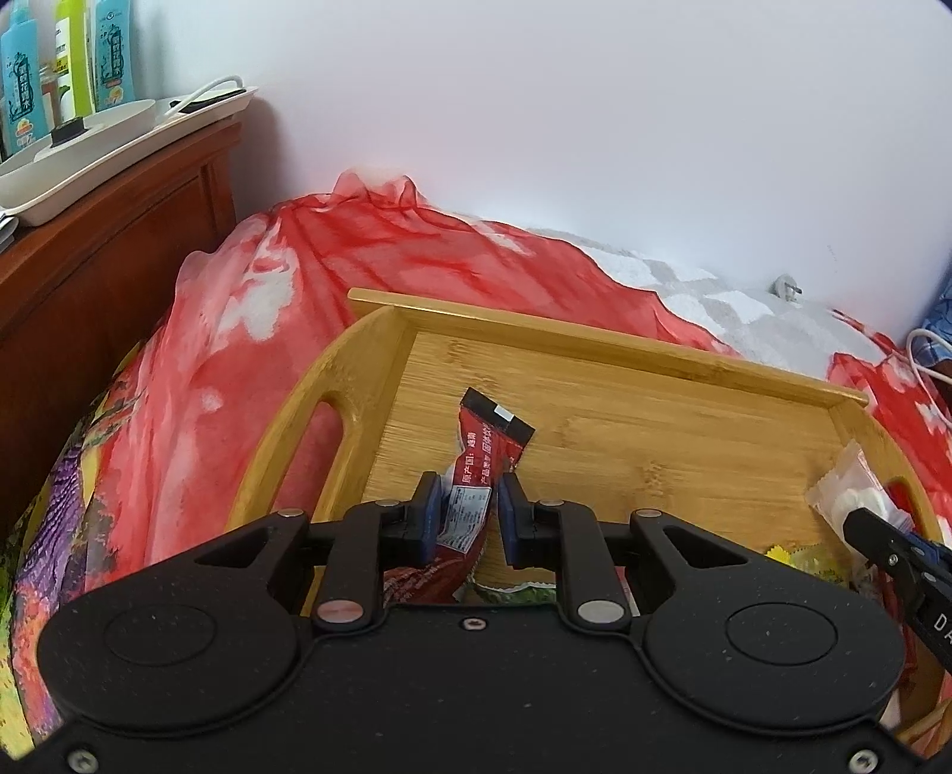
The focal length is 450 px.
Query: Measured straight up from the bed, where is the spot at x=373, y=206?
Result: Its height is 0.0 cm.
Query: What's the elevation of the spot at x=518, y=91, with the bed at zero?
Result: Its height is 12.1 cm.
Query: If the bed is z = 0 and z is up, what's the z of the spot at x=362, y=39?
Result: It's 16.3 cm up.
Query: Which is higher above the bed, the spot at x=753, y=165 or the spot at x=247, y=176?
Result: It's the spot at x=753, y=165.
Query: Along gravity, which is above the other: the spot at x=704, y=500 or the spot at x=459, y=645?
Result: It's the spot at x=459, y=645.
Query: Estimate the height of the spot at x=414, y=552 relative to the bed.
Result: It's 8.2 cm up.
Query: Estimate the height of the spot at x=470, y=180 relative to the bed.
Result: Its height is 1.6 cm.
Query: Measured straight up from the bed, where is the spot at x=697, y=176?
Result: It's 7.9 cm up.
